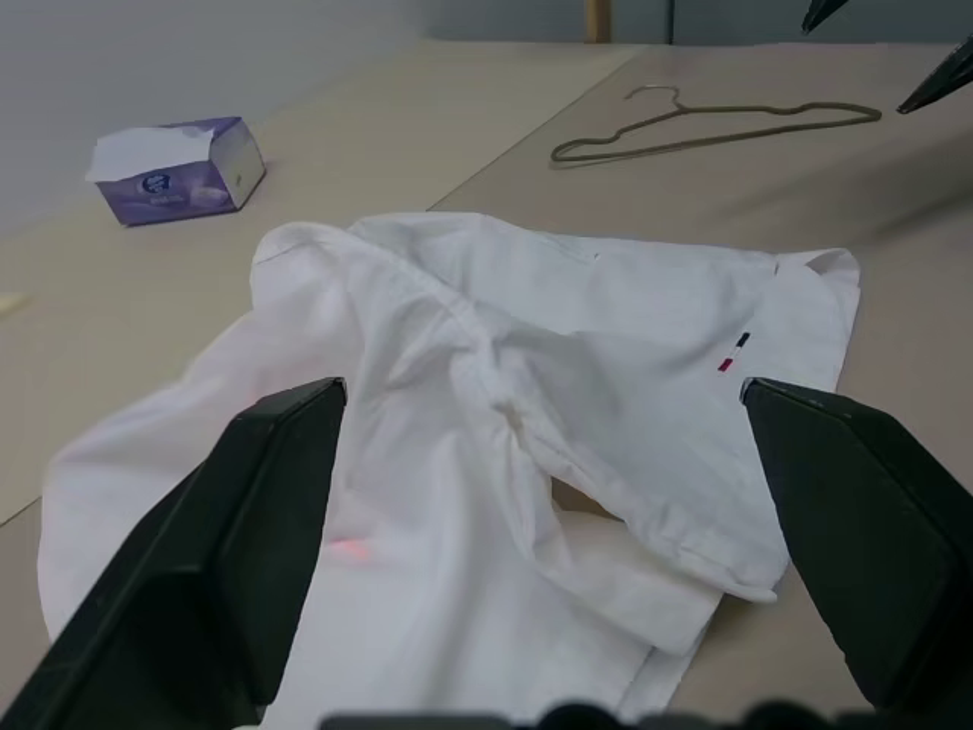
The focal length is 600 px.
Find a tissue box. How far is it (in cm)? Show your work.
Position in the image: (190, 168)
Edge pixels: (93, 181), (262, 161)
Size in the image = √((262 − 93)² + (181 − 161)²) = 170 px
Actual size ≈ 14.6 cm
Distance from the camera = focal length × actual size / size in the image = 600 × 14.6 / 170 = 51.5 cm
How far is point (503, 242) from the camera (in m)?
0.395
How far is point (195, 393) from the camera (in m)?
0.257
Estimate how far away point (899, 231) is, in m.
0.364
